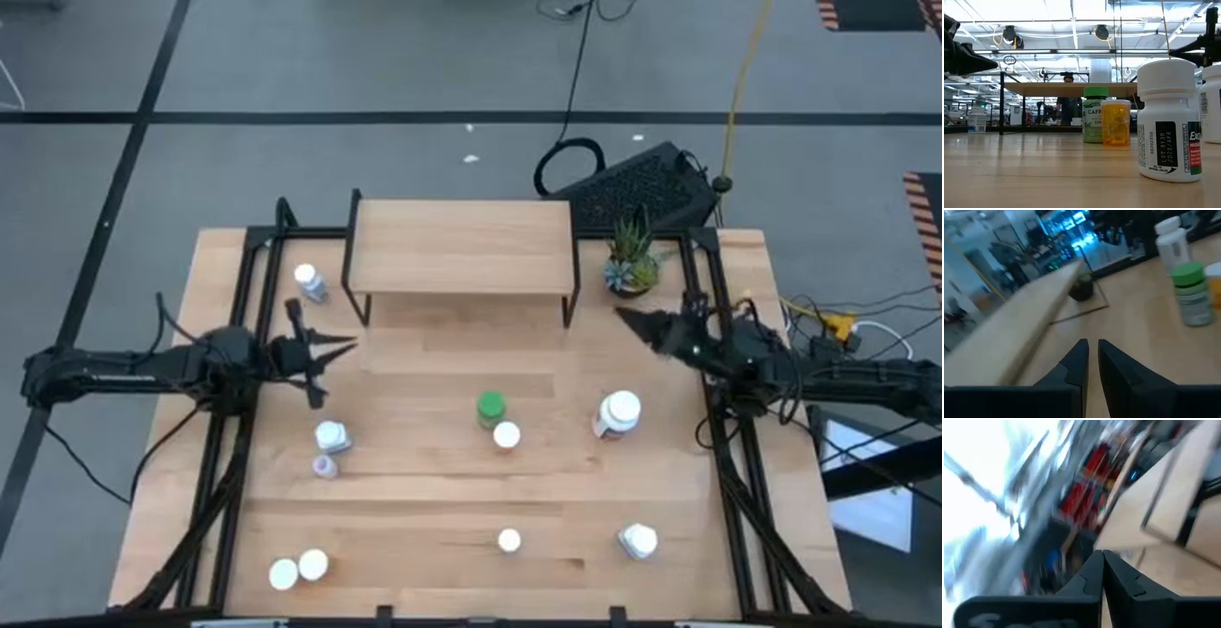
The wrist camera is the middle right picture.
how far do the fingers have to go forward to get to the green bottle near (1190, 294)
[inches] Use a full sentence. Ignoring sideways offset, the green bottle near (1190, 294) is ahead of the fingertips along the gripper's axis by 6.8 in.
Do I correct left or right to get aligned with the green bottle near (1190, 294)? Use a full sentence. Horizontally, the green bottle near (1190, 294) is offset from the gripper to the right.
